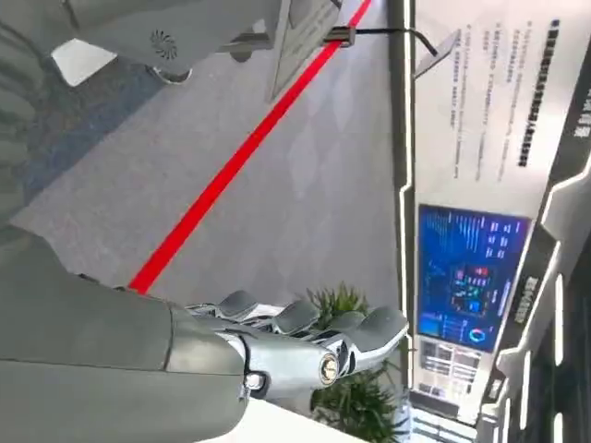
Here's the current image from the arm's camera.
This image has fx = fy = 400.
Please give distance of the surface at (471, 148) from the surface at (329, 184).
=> 2.62 meters
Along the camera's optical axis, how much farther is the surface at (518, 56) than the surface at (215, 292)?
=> 1.99 meters
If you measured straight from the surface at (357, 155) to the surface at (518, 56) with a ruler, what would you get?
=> 2.09 meters
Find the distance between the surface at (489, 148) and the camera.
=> 5.36 meters
